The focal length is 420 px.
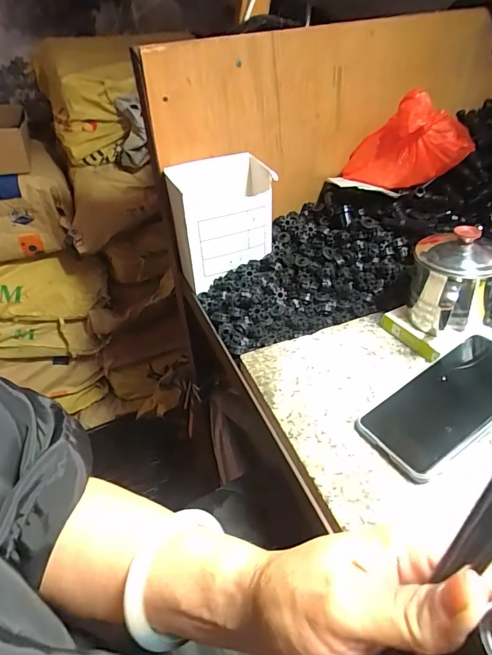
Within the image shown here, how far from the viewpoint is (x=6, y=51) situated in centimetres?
112.7

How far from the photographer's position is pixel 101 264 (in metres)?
1.07

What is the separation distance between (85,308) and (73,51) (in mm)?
660

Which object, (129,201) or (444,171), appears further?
(129,201)

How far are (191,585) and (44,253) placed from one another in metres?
0.92

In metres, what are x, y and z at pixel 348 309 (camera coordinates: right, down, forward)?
(0.124, -0.021, 0.505)

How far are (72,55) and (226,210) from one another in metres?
0.88

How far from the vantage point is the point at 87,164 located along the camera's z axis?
37.85 inches

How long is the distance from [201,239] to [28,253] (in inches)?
23.95

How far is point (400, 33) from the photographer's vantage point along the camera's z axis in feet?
1.77

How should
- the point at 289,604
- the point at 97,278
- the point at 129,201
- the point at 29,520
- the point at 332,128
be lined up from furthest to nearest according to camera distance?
the point at 97,278 > the point at 129,201 > the point at 332,128 > the point at 29,520 > the point at 289,604

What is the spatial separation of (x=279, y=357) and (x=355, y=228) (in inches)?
8.78

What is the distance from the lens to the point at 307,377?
0.42 m

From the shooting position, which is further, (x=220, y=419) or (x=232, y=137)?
(x=220, y=419)

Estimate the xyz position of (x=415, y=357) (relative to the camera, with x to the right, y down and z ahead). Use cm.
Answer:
(17.6, 3.2, 43.7)

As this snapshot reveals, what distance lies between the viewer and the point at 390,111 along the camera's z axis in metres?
0.59

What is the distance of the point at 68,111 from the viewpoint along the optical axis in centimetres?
88.4

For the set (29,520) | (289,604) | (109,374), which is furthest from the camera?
(109,374)

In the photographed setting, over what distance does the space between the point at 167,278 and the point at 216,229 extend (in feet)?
1.94

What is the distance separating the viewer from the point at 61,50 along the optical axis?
1.08 m

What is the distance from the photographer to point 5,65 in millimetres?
1154

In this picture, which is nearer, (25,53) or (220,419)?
(220,419)

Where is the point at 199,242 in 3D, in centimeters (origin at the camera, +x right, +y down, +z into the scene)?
(-5.8, -10.6, 52.1)
